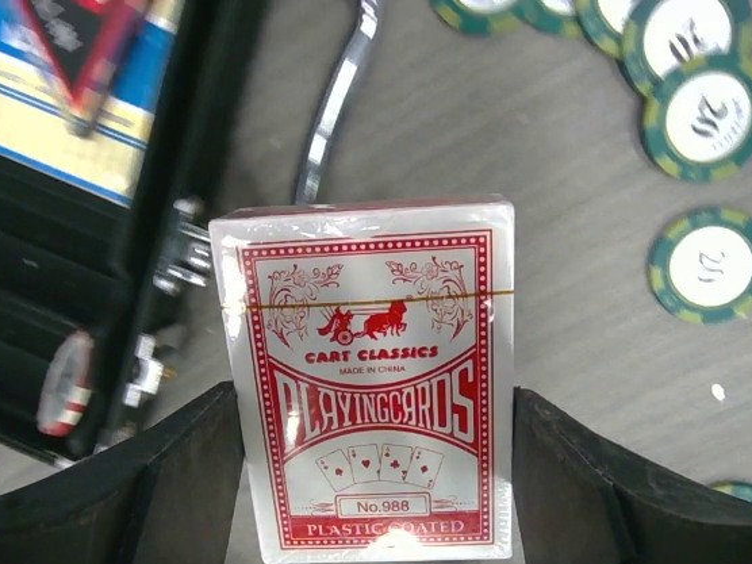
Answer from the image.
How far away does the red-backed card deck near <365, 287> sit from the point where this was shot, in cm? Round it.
about 13 cm
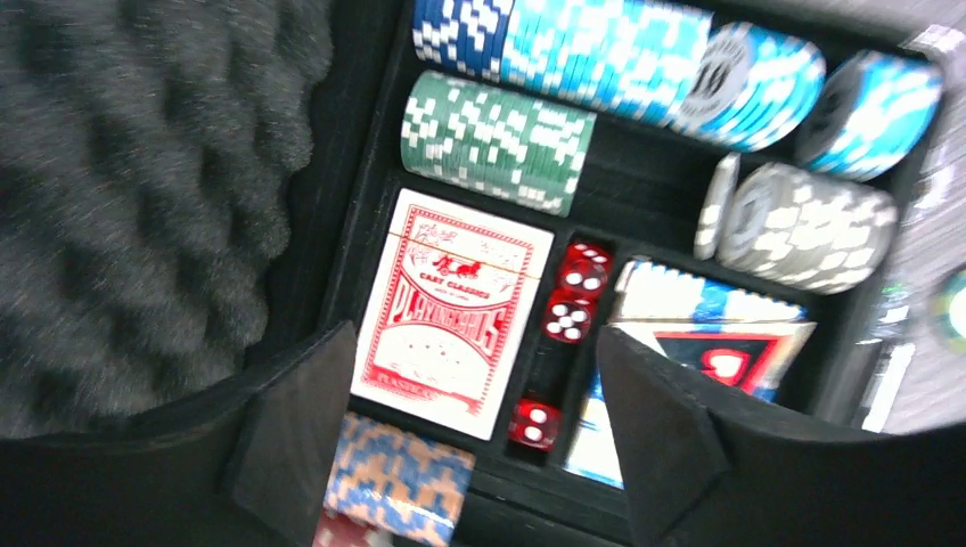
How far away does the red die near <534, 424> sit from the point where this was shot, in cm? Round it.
about 20 cm
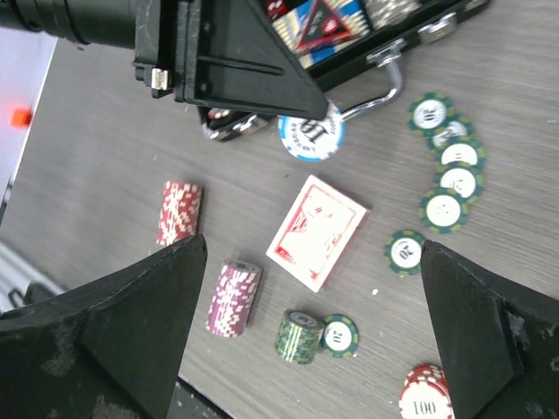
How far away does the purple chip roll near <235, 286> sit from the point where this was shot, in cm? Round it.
about 37 cm
